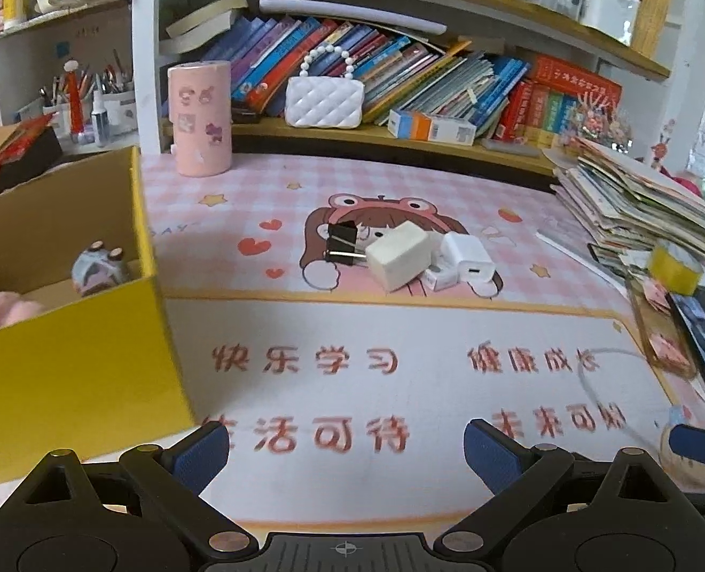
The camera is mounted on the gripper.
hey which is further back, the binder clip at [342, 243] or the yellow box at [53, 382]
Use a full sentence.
Of the binder clip at [342, 243] and the yellow box at [53, 382], the one with the larger depth is the binder clip.
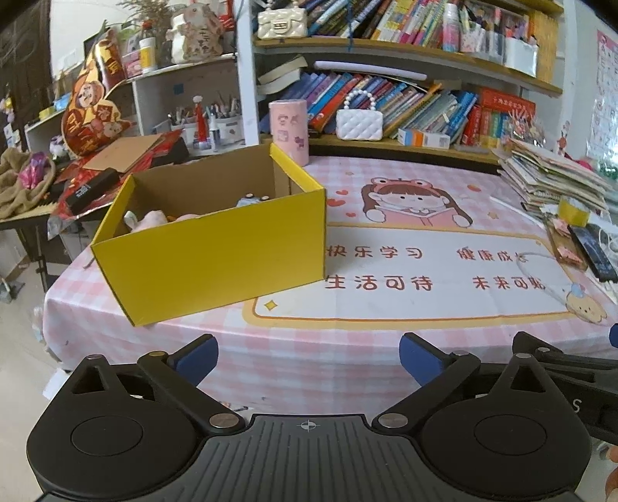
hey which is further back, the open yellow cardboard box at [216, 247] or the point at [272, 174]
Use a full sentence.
Of the open yellow cardboard box at [216, 247] and the point at [272, 174], the one with the larger depth is the point at [272, 174].
